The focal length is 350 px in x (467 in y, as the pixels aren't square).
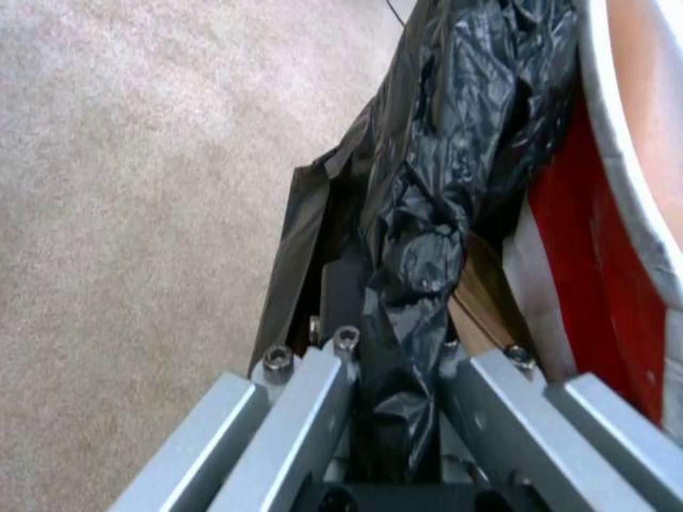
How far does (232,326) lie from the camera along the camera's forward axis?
47.4 centimetres

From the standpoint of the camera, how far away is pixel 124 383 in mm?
381

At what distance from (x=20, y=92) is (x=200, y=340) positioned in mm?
346

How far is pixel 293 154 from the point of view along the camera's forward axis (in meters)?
0.698

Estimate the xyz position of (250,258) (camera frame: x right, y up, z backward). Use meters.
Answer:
(-0.139, -0.005, -0.537)

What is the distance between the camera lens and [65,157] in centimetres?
45.1

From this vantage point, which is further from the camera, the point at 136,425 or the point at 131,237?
the point at 131,237

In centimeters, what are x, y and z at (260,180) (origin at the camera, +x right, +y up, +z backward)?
(-14.3, 9.8, -61.8)

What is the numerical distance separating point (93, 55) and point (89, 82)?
52 mm

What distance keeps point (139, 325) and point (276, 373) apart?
39.6 cm

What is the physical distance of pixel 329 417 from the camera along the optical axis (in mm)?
78

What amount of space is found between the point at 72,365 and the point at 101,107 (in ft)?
0.985

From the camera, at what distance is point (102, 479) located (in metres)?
0.338

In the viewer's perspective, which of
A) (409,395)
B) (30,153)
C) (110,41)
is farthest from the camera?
(110,41)

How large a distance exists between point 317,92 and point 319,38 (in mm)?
209

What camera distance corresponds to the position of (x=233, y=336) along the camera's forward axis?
18.47 inches

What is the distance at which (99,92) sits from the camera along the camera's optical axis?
20.46 inches

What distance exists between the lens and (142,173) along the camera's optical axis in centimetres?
50.0

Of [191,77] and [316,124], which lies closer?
[191,77]

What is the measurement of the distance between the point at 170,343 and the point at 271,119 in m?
0.411

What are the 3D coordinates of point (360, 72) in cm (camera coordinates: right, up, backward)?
(5.7, 40.5, -102.9)

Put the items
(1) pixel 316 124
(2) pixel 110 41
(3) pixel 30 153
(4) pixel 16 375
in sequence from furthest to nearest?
1. (1) pixel 316 124
2. (2) pixel 110 41
3. (3) pixel 30 153
4. (4) pixel 16 375
